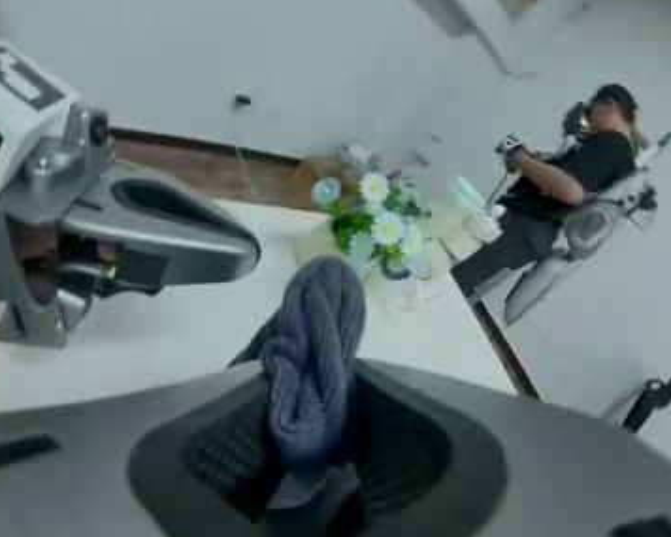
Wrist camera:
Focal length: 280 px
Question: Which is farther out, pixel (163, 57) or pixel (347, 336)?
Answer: Pixel (163, 57) is deeper.

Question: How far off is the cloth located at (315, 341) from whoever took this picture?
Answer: 8.7 cm or so.

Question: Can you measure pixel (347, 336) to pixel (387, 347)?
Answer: Somewhere around 39.8 cm.

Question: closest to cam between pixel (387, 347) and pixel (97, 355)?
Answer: Pixel (97, 355) is the nearer one.

